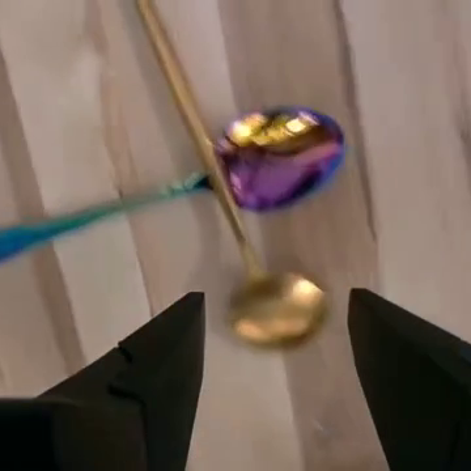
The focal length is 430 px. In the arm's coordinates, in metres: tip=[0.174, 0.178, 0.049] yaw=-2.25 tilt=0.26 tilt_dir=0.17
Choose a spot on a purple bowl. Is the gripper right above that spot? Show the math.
Purple bowl: at (283, 158)
Going straight down, the gripper lands at: (295, 253)
Offset right in the picture ≈ -0.005 m
Offset up in the picture ≈ 0.037 m
Picture right, in the arm's axes = (cos(yaw), sin(yaw)) = (cos(-2.25), sin(-2.25)) = (-0.628, -0.778)
Picture up, in the arm's axes = (-sin(yaw), cos(yaw)) = (0.778, -0.628)
Move = offset right · picture right + offset up · picture up = -0.005 · (-0.628, -0.778) + 0.037 · (0.778, -0.628) = (0.032, -0.019) m
New position = tip + move = (0.174, 0.178) + (0.032, -0.019) = (0.206, 0.159) m
Length of the move = √(0.032² + (-0.019)²) = 0.037 m
Lined up (within 0.02 m)? 0.037 ≥ 0.02, so no
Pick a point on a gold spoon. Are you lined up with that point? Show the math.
Gold spoon: at (272, 309)
Going straight down, the gripper lands at: (295, 253)
Offset right in the picture ≈ -0.009 m
Offset up in the picture ≈ -0.024 m
Picture right, in the arm's axes = (cos(yaw), sin(yaw)) = (cos(-2.25), sin(-2.25)) = (-0.628, -0.778)
Picture up, in the arm's axes = (-sin(yaw), cos(yaw)) = (0.778, -0.628)
Move = offset right · picture right + offset up · picture up = -0.009 · (-0.628, -0.778) + (-0.024) · (0.778, -0.628) = (-0.013, 0.022) m
New position = tip + move = (0.174, 0.178) + (-0.013, 0.022) = (0.161, 0.200) m
Length of the move = √((-0.013)² + 0.022²) = 0.026 m
Lined up (within 0.02 m)? 0.026 ≥ 0.02, so no
